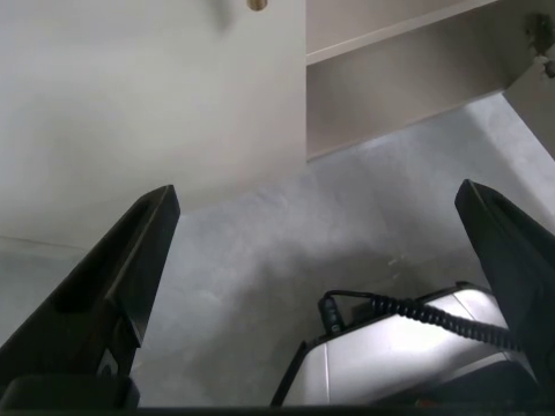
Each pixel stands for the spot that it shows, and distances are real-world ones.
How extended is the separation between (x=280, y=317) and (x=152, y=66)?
53.4cm

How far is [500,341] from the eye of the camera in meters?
0.437

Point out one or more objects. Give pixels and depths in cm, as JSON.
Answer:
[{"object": "floor", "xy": [385, 220], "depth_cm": 71.0}]

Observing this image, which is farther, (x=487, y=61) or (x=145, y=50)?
(x=487, y=61)

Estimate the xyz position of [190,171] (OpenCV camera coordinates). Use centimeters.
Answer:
(-10.6, -4.4, 46.0)

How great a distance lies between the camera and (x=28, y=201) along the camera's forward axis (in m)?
0.381

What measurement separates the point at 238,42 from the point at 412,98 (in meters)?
0.436

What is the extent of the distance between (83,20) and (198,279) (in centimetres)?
56.3

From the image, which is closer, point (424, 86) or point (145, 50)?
point (145, 50)

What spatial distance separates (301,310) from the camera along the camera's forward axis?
69.1 cm

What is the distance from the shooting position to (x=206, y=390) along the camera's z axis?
67.6 cm

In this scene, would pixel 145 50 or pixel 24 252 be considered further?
pixel 24 252

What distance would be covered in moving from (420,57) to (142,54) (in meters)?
0.525

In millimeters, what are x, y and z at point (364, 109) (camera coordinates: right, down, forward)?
(143, -163, 617)

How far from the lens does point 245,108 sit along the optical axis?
0.358 meters

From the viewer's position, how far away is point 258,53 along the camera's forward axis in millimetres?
284

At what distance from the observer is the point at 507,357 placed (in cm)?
43.6

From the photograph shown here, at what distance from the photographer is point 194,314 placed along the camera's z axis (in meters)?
0.701
